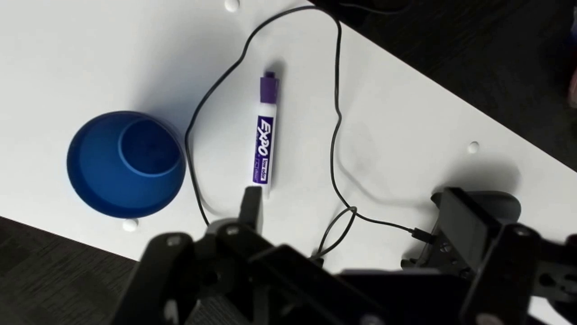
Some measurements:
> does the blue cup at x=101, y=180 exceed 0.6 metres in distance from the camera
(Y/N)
N.
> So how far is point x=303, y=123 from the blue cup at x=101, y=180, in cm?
18.4 centimetres
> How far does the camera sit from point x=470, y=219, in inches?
About 5.3 inches.
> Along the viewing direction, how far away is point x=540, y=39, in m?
It's about 1.057 metres away.
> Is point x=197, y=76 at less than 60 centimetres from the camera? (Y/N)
Y.
